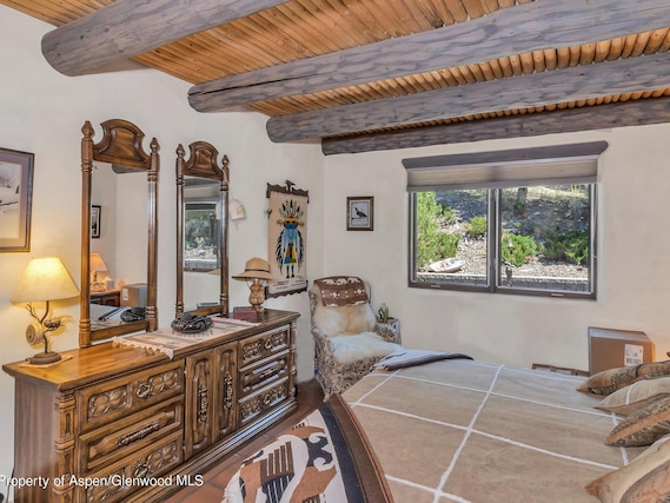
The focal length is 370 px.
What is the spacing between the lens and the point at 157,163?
255 cm

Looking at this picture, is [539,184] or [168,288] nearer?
[168,288]

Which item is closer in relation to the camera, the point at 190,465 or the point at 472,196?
the point at 190,465

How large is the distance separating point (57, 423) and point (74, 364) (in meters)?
0.29

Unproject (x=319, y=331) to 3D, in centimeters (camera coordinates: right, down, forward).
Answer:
(-15, 78, 365)

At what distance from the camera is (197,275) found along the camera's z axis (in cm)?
288

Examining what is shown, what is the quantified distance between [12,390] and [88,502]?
2.27ft

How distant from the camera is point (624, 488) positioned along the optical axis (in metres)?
1.14

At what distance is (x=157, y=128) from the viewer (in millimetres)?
2592

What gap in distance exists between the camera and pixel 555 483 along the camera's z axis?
1.29 meters

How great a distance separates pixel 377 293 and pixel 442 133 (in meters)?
1.87

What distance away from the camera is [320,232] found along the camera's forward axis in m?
4.55

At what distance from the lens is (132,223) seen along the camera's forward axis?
2.43 m

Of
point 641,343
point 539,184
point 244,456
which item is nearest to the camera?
point 244,456

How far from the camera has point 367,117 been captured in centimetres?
318

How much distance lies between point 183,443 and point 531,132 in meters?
3.79

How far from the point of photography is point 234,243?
3.27 m

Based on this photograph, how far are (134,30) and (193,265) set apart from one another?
1.63 metres

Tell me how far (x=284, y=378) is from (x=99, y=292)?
61.9 inches

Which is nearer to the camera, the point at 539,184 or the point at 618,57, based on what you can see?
the point at 618,57

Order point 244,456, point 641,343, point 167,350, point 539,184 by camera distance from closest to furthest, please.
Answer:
point 167,350 → point 244,456 → point 641,343 → point 539,184

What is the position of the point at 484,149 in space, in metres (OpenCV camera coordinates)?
(1.51, -1.03, 3.82)

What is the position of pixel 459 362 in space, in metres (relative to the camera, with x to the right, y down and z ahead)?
(0.85, 0.76, 2.58)
